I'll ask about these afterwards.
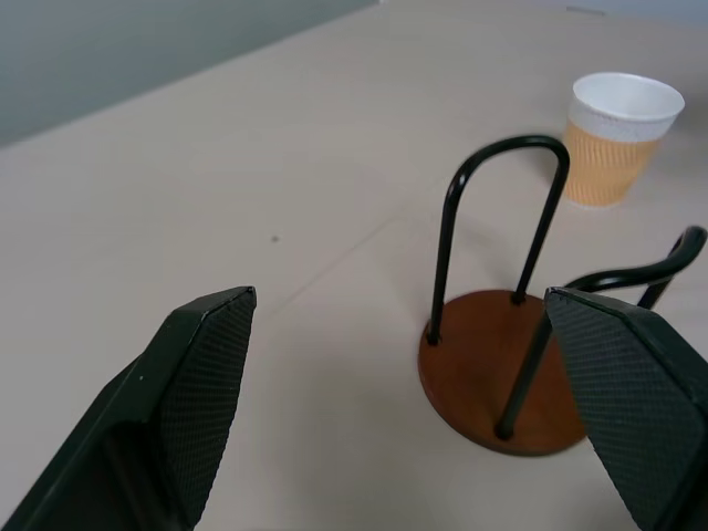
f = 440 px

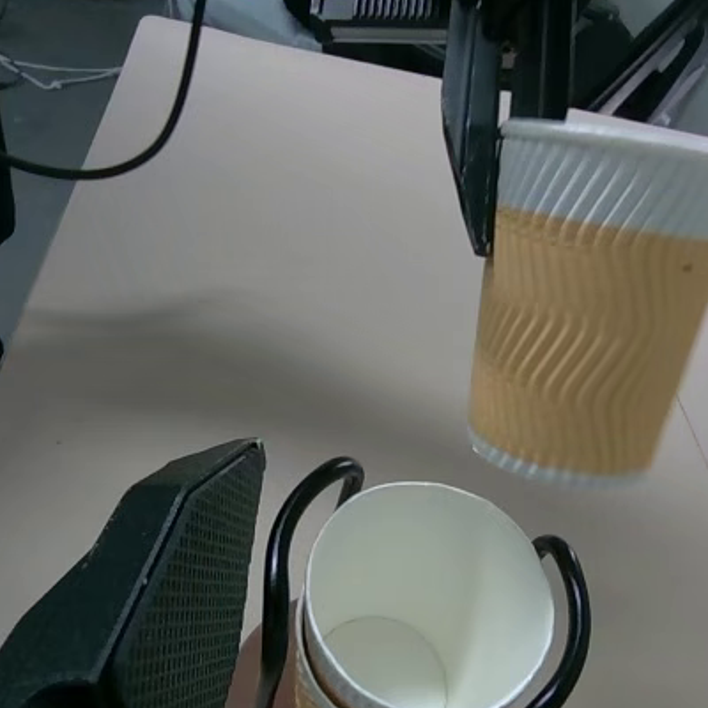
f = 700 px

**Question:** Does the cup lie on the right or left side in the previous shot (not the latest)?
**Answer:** Right

